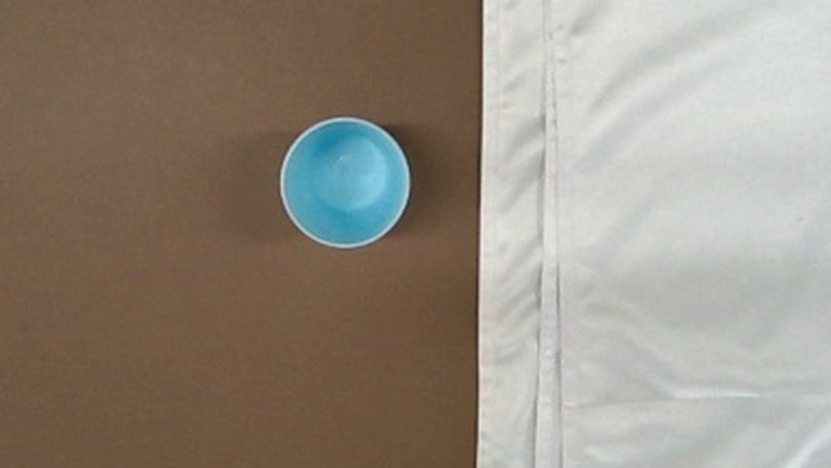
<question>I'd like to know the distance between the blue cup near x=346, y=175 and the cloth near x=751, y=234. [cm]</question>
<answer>27.7 centimetres</answer>
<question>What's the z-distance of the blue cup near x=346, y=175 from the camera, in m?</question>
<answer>0.574 metres</answer>
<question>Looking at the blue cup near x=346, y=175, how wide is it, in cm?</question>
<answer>8.3 centimetres</answer>
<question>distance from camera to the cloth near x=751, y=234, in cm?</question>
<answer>56.7 centimetres</answer>
